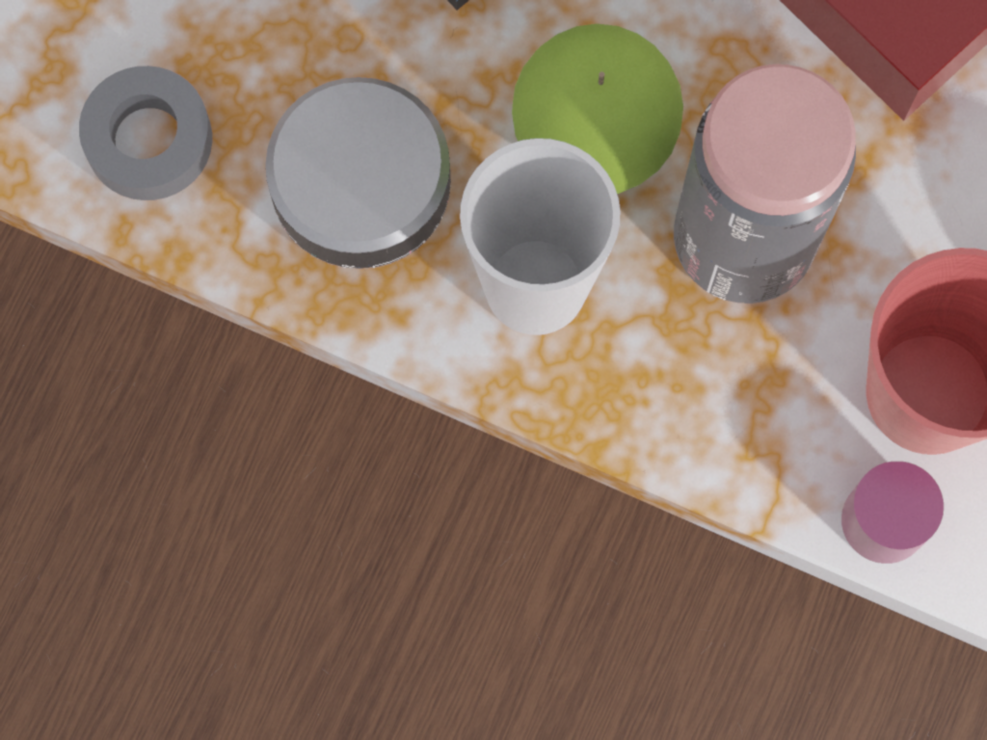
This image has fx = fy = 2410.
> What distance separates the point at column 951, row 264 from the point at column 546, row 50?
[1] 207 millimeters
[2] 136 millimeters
1
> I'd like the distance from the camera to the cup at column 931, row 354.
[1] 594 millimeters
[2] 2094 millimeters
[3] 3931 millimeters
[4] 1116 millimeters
4
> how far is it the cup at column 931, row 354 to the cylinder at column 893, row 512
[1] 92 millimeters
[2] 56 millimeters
1
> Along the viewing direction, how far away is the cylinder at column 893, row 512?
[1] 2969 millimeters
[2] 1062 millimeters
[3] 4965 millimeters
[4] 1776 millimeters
2
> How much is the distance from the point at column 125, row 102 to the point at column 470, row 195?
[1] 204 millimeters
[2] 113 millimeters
1
